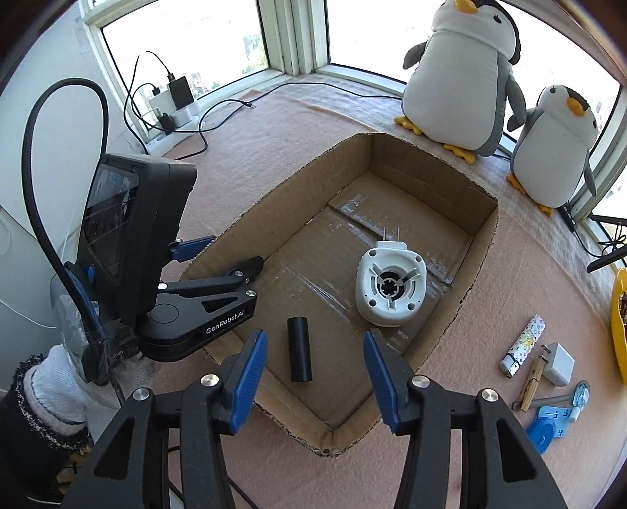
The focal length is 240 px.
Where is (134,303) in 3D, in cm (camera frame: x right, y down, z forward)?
(-8.7, 1.5, 9.2)

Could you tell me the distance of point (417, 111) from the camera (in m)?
0.297

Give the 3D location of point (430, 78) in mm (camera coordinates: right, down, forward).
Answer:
(171, -285, 241)

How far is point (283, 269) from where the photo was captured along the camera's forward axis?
9.05 inches

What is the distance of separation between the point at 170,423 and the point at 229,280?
4.72 inches

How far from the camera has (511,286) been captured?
0.207 m

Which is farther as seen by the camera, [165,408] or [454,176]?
[454,176]

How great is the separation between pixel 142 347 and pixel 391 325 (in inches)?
6.40

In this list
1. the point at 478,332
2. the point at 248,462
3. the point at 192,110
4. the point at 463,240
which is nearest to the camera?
the point at 248,462

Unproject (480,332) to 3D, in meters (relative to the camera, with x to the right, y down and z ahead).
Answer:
(0.161, 0.059, 0.190)

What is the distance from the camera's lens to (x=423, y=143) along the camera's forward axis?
0.317 meters

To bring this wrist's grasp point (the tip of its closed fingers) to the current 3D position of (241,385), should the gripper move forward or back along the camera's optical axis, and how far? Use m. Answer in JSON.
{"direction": "back", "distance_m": 0.054}

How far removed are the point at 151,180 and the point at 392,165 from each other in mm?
250

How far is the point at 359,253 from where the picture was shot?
9.12 inches

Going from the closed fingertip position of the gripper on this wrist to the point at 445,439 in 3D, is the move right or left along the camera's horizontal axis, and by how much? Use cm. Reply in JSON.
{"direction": "right", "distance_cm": 3.5}

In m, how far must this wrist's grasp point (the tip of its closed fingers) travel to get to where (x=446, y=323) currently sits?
0.087

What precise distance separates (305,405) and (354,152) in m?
0.255

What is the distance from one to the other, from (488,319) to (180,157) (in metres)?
0.485

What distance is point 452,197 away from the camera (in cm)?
21.9

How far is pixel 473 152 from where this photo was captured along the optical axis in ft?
0.961

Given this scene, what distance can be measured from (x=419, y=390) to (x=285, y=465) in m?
0.160

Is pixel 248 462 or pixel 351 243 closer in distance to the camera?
pixel 248 462

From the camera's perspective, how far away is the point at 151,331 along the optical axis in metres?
0.104

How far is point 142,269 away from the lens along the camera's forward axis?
0.301ft

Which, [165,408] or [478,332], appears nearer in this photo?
[165,408]

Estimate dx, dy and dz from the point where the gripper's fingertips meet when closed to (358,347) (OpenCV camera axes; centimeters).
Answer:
(3.5, 2.7, 6.4)

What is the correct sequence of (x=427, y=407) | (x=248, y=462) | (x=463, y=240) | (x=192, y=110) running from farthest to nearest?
(x=192, y=110)
(x=463, y=240)
(x=248, y=462)
(x=427, y=407)
